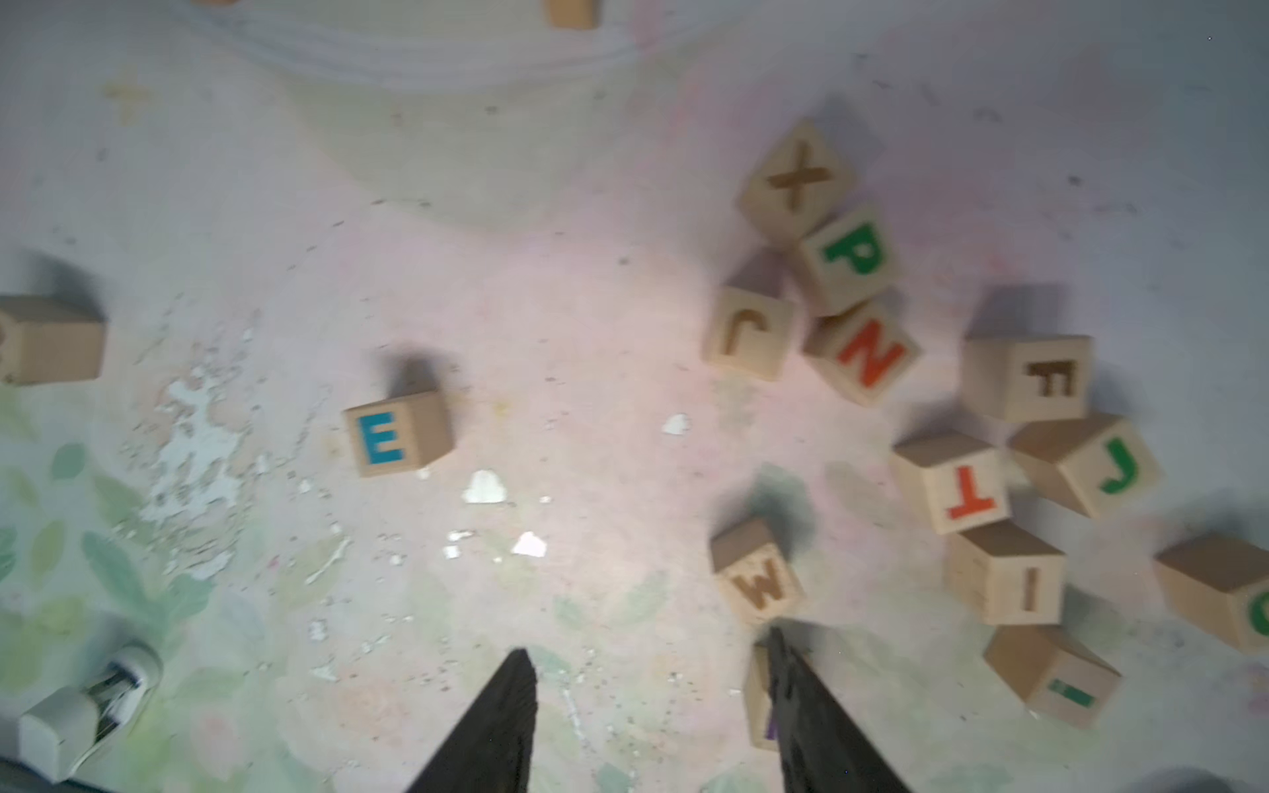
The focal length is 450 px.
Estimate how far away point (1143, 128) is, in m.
0.181
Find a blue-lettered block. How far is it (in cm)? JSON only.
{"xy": [398, 431], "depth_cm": 19.3}
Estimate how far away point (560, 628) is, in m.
0.235
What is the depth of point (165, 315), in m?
0.221
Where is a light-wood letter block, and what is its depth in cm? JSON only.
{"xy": [1059, 679], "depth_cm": 19.2}
